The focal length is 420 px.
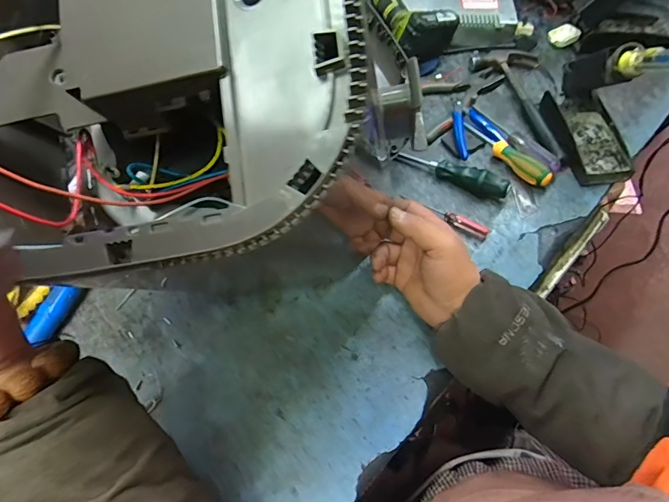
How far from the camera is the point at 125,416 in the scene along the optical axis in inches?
11.32

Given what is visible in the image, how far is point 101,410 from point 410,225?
29.0cm

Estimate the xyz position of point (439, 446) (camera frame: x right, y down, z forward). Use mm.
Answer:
(172, 321, 686)

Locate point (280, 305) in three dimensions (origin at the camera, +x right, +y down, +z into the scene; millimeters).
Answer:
(-64, 64, 494)

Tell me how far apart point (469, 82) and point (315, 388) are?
0.531 meters

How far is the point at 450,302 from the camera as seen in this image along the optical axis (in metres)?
0.406

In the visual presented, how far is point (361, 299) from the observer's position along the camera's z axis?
1.617 feet

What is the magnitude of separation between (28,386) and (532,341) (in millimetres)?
386

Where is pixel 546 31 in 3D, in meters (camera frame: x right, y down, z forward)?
(0.385, -0.397, 0.757)

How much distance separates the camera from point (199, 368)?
1.505 feet

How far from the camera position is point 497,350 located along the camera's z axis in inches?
15.25

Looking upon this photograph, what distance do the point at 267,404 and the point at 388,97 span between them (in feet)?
1.050

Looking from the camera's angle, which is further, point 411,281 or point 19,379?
point 411,281

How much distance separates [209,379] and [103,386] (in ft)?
0.567

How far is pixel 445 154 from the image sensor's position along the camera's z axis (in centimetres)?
60.3

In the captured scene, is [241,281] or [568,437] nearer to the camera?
[568,437]

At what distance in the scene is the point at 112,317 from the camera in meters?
0.501

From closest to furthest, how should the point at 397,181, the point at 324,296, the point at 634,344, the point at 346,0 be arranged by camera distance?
the point at 346,0
the point at 324,296
the point at 397,181
the point at 634,344

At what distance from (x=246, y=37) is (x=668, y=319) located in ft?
4.899

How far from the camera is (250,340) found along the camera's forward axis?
472 millimetres

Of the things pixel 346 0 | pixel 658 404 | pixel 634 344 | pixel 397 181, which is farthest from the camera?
pixel 634 344

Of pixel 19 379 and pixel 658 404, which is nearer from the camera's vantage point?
pixel 19 379

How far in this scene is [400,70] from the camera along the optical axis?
1.801 ft
